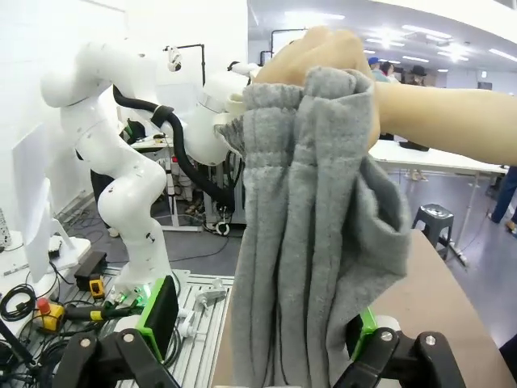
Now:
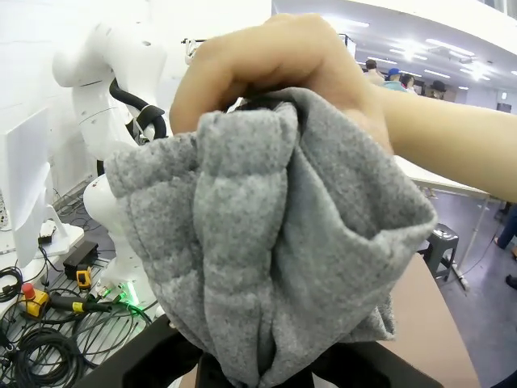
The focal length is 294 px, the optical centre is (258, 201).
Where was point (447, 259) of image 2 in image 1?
[444, 237]
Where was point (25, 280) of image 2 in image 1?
[38, 296]
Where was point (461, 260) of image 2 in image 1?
[458, 238]
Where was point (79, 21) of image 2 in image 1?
[59, 38]
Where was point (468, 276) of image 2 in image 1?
[467, 252]
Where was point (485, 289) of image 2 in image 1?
[484, 264]
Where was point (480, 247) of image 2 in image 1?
[475, 224]
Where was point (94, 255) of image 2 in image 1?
[103, 264]
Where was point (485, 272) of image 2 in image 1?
[482, 247]
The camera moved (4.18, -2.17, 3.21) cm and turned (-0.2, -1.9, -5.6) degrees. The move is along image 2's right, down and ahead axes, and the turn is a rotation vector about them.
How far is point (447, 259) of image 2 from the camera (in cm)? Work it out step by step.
In image 1: (444, 237)
Lens distortion: too large to triangulate
Estimated depth ≈ 205.6 cm
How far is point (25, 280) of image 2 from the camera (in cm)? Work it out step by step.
In image 1: (38, 296)
Lens distortion: too large to triangulate
Estimated depth ≈ 67.0 cm
